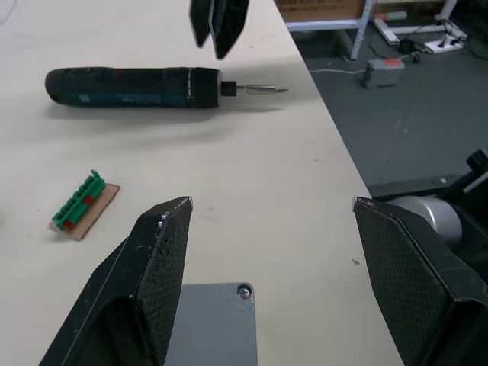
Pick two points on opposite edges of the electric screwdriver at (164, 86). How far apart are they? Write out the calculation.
Real span ≈ 24.2 cm
Endpoints: (45, 85), (286, 89)
Apparent span = √((286 - 45)² + (89 - 85)²) = 241 px
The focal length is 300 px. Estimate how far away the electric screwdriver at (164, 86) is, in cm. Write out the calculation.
Distance = focal length · real span / apparent span = 300 · 24.2 / 241 = 30.1 cm
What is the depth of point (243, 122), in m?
0.299
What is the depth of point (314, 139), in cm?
29.0
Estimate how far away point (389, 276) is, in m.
0.077
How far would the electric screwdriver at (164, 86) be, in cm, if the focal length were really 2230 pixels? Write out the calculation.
Distance = focal length · real span / apparent span = 2230 · 24.2 / 241 = 223.9 cm
